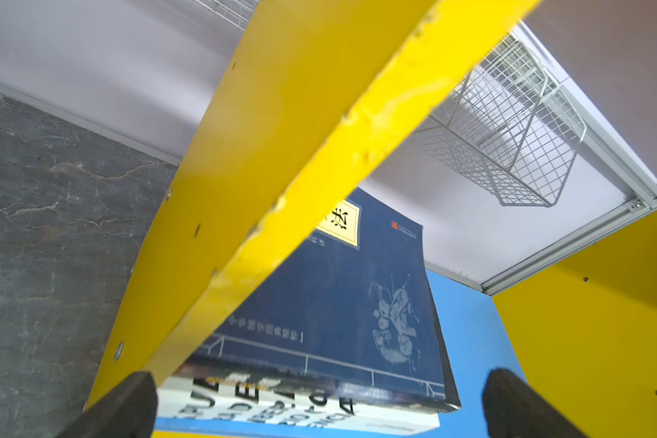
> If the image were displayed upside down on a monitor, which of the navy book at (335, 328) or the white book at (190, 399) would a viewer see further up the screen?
the white book
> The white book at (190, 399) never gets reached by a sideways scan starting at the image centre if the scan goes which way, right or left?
right
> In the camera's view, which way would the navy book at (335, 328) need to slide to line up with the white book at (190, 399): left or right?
left
